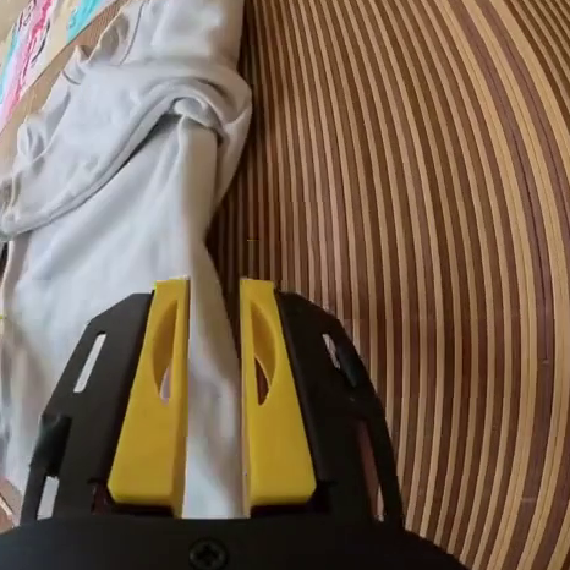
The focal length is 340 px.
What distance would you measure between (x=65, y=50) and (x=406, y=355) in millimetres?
725

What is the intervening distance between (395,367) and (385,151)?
0.11 m

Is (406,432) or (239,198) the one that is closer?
(406,432)

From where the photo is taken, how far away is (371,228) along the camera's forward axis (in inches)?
7.07

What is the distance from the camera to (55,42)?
0.52 meters

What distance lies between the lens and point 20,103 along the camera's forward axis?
22.26 inches

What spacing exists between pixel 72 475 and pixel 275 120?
22.6 centimetres

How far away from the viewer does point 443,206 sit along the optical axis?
0.16 meters

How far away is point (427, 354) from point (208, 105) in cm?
20.0

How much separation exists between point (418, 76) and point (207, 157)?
0.14 m

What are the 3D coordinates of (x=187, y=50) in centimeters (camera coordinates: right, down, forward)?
(-6.9, -19.0, 23.0)

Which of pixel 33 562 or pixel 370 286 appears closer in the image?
pixel 33 562

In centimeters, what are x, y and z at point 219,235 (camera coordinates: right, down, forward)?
(-4.5, -3.5, 23.3)

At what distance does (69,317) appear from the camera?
0.29m

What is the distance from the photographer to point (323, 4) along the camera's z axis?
202mm

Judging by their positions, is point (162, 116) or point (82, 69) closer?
point (162, 116)

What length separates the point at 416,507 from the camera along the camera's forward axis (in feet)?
0.48

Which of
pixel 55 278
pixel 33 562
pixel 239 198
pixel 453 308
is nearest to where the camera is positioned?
pixel 33 562

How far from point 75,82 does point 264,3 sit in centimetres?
30.4

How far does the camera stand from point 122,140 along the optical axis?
26.4 centimetres

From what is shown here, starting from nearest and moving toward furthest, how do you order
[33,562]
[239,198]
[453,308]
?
[33,562] < [453,308] < [239,198]

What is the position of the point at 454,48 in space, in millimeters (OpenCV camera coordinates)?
(104, -132, 160)

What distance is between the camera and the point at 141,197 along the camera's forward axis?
0.26 m
